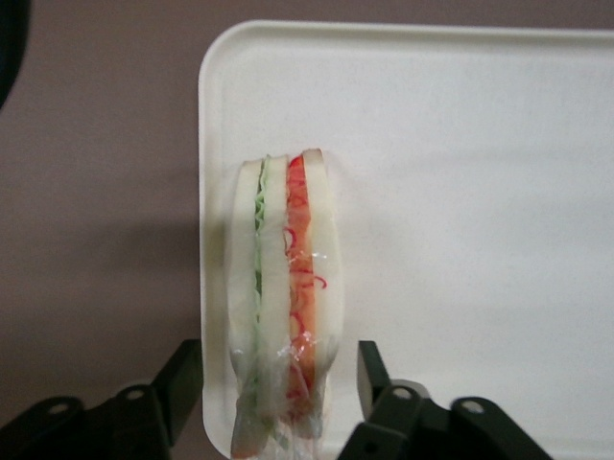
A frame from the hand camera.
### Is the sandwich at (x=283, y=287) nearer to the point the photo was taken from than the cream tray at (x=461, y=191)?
Yep.

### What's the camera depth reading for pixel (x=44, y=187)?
22.6 centimeters.

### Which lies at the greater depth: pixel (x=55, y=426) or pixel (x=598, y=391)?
Pixel (x=598, y=391).

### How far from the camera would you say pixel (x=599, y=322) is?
23.2 centimeters.

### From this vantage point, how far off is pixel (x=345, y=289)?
23.0 centimeters.

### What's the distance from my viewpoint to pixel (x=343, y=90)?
21.3 centimeters.

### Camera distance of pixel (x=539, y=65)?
21.1 centimeters.

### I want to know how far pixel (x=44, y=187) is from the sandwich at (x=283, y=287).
17.2 centimeters.

